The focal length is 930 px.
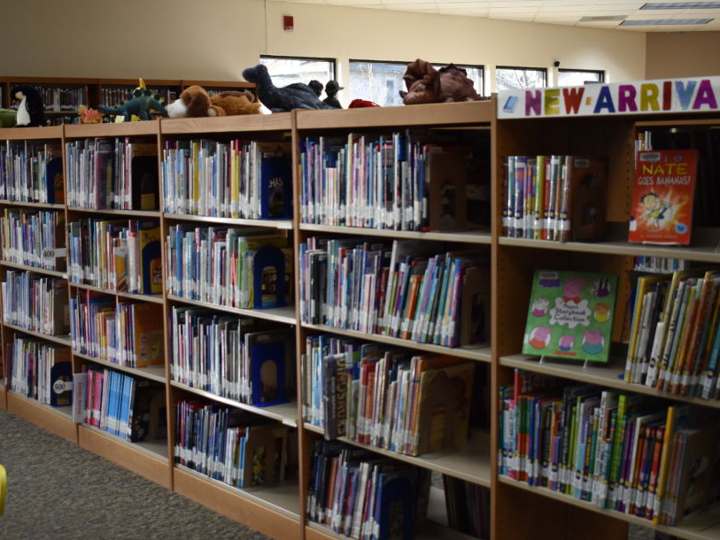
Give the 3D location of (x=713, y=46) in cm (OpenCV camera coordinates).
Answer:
(596, -377, 1574)

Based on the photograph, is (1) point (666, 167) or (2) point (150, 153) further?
(2) point (150, 153)

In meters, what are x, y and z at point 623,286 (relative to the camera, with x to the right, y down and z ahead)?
(0.88, 0.05, 3.11)

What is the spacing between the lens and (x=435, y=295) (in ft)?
9.73

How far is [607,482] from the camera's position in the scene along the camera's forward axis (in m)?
2.53

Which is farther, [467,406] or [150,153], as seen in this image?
[150,153]

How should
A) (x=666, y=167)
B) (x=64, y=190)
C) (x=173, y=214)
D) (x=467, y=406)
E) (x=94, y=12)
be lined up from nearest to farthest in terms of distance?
(x=666, y=167) → (x=467, y=406) → (x=173, y=214) → (x=64, y=190) → (x=94, y=12)

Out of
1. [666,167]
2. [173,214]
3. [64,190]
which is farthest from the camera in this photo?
[64,190]

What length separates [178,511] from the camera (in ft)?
13.4

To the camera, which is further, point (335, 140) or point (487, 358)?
point (335, 140)

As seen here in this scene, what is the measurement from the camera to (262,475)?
157 inches

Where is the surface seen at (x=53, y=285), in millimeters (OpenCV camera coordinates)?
(-1775, 90, 5337)

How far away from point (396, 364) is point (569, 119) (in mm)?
984

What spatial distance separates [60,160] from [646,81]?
3.76 m

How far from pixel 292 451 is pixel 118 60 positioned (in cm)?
773

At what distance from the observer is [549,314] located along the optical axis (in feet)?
8.97

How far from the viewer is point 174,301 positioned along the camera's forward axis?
14.0ft

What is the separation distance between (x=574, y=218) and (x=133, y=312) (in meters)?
2.61

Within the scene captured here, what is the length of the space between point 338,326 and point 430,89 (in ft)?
2.97

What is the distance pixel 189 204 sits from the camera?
4.07 metres

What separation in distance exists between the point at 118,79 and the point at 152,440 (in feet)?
21.6

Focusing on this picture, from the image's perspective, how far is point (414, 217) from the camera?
2994 mm

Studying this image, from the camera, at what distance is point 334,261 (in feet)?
10.9
